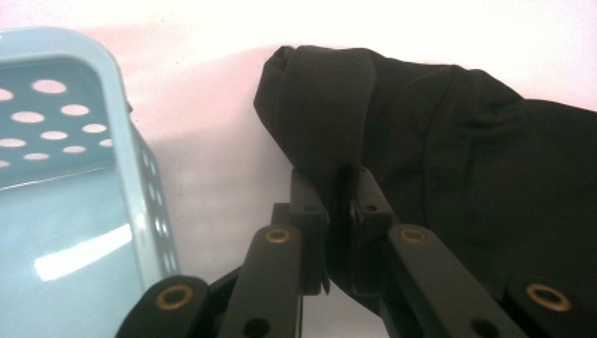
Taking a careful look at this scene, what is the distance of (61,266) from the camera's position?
145mm

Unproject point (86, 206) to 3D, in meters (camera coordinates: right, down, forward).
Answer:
(-0.107, 0.019, 0.153)

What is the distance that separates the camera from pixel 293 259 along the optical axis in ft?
0.210

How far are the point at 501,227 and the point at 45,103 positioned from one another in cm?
24.6

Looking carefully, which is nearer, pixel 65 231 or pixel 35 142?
pixel 35 142

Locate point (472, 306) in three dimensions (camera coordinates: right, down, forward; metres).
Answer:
(0.029, 0.023, 0.051)

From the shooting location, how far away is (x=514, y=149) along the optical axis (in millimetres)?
212

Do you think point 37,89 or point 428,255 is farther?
point 37,89

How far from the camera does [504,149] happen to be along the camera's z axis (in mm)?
211

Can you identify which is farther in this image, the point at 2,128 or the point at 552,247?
the point at 552,247

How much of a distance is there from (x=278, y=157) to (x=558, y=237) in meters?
0.196

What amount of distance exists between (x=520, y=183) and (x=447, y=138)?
2.35 inches

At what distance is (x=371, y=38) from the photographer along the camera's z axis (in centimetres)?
21.8

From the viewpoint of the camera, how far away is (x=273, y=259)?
6.4cm

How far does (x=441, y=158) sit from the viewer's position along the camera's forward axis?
200 mm

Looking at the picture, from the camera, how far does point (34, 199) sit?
14.9 centimetres

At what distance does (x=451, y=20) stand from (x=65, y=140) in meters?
0.267

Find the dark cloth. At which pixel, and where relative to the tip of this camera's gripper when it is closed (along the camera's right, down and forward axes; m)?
(452, 141), offset (0.094, -0.026, 0.092)
